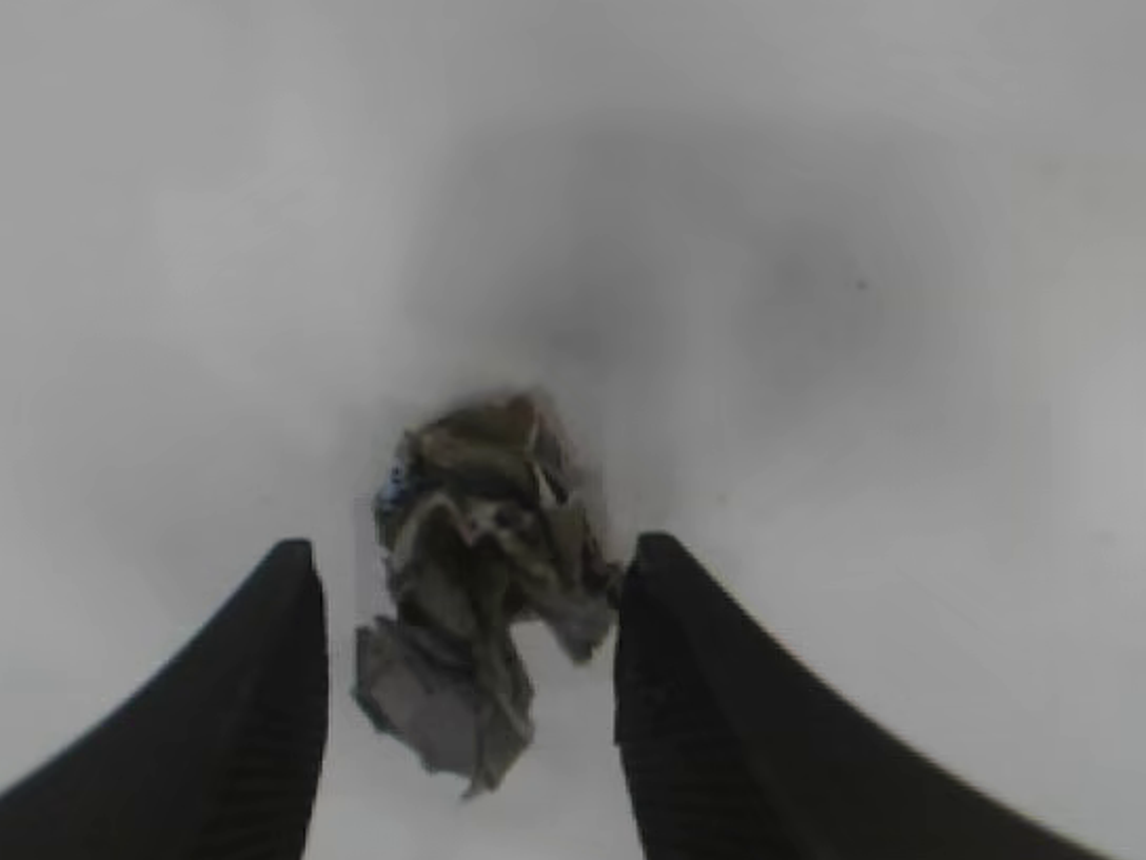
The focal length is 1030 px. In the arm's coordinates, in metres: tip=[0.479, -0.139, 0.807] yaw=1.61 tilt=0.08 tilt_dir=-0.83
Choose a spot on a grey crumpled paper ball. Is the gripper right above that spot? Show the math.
Grey crumpled paper ball: pixel (472, 603)
Where the gripper would land: (466, 566)
Gap right in the image ≈ 0.000 m
Gap up in the image ≈ -0.001 m
Image right, in the arm's axes = (cos(yaw), sin(yaw)) = (cos(1.61), sin(1.61)) = (-0.039, 0.999)
Image up, in the arm's axes = (-sin(yaw), cos(yaw)) = (-0.999, -0.039)
Move = gap right × image right + gap up × image up = 0.000 × (-0.039, 0.999) + (-0.001) × (-0.999, -0.039) = (0.001, 0.000) m
New position = tip + move = (0.479, -0.139) + (0.001, 0.000) = (0.480, -0.139) m
Length of the move = √(0.001² + 0.000²) = 0.001 m
Lined up (within 0.02 m)? 0.001 < 0.02, so yes
